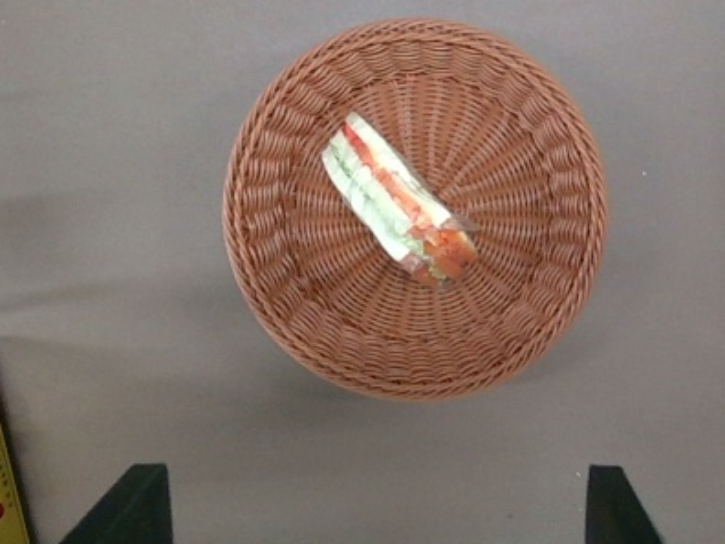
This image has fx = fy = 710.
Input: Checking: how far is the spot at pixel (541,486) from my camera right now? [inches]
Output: 25.0
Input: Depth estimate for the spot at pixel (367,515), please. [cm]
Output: 65.4
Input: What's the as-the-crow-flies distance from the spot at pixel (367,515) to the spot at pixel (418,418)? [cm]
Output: 10.5
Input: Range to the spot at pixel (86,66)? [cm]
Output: 59.0
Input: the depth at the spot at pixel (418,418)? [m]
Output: 0.631
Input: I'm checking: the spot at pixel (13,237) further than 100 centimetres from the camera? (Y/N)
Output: N
